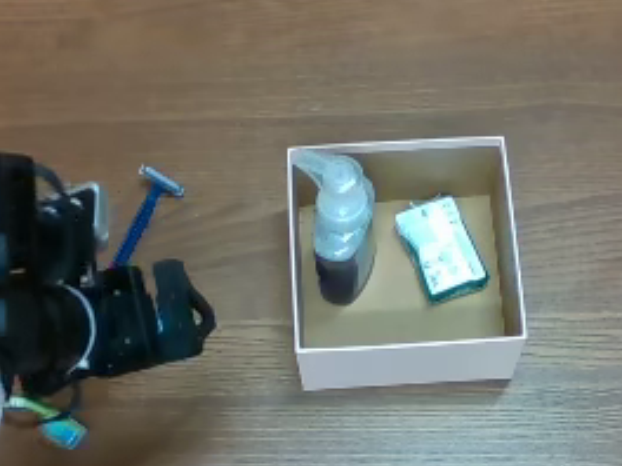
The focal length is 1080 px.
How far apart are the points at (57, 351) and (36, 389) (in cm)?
7.9
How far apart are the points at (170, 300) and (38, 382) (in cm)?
10.6
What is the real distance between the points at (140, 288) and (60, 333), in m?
0.070
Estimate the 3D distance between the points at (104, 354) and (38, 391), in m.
0.058
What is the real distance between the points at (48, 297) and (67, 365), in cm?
4.9
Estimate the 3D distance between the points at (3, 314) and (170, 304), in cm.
17.4
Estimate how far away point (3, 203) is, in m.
0.610
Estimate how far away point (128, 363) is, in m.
0.693
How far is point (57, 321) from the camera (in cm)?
64.7
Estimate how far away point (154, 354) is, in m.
0.696
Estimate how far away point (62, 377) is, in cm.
71.1
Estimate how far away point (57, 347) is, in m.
0.649
